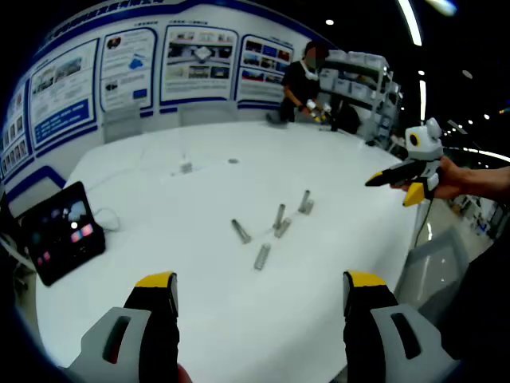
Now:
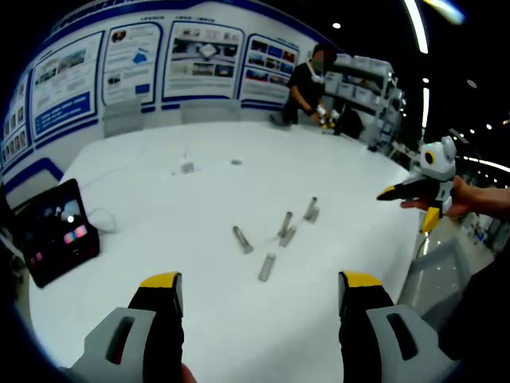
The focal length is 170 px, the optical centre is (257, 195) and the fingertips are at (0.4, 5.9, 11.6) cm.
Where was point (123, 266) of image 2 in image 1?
[127, 262]
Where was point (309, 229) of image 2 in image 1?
[305, 221]
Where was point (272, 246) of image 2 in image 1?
[268, 237]
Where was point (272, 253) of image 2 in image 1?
[267, 243]
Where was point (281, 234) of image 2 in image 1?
[276, 226]
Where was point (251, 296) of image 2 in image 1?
[248, 284]
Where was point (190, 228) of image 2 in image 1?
[190, 224]
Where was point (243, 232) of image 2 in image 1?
[241, 224]
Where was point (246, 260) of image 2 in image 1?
[244, 250]
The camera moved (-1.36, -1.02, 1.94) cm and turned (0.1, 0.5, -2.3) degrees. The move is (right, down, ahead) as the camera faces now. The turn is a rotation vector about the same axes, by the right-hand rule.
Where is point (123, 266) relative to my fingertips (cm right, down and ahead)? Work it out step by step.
In image 1: (127, 262)
Lens distortion: too large to triangulate
Depth ≈ 19.7 cm
Right of the camera ≈ -22.4 cm
Down from the camera ≈ 11.9 cm
Offset = (right, down, depth) − fingertips = (-22.4, 11.9, 19.7) − (0.4, 5.9, 11.6) = (-22.8, 6.0, 8.1) cm
If I closed now, would that point be between the fingertips? no
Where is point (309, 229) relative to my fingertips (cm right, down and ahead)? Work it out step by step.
In image 1: (305, 221)
Lens distortion: small
Without the rotation = (305, 221) rotated by (-0.1, -0.5, 2.3) degrees = (302, 223)
Shift in x = 302 − 309 = -7 px, too small to triangulate
Depth ≈ 35.4 cm
Right of the camera ≈ 11.4 cm
Down from the camera ≈ 7.4 cm
Offset = (right, down, depth) − fingertips = (11.4, 7.4, 35.4) − (0.4, 5.9, 11.6) = (11.0, 1.5, 23.8) cm
If I closed now, would that point be between the fingertips? no
